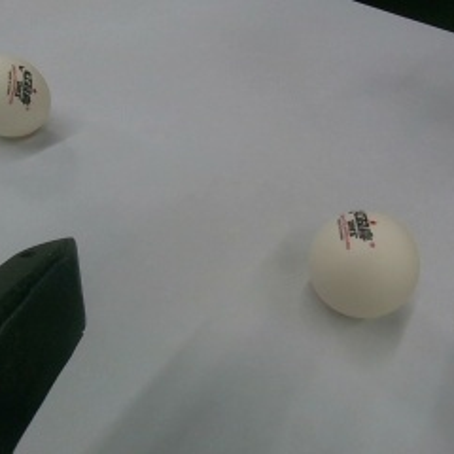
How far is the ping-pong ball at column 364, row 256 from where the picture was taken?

0.137 m

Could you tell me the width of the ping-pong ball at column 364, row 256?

0.038 m

